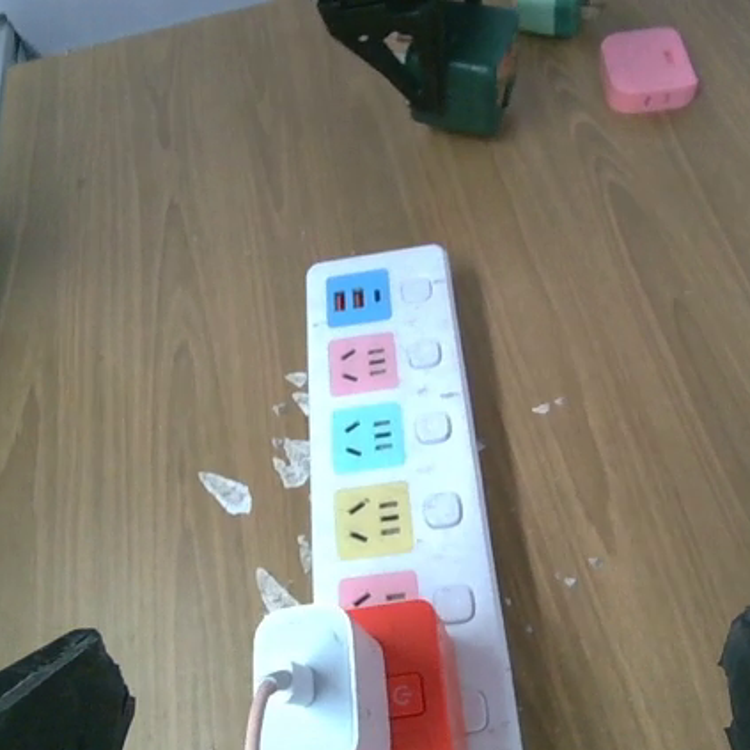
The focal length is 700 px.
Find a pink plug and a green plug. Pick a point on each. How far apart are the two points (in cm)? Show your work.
Pink plug: at (644, 62), depth ≈ 45.5 cm
Green plug: at (479, 31), depth ≈ 42.1 cm
Offset across the image ≈ 11.2 cm
Depth offset = 45.5 - 42.1 = 3.4 cm
Straight-line distance = √(offset across the image² + depth offset²) = √(11.2² + 3.4²) = 11.7 cm
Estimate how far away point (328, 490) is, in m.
0.32
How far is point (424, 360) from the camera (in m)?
0.34
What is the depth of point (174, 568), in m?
0.34
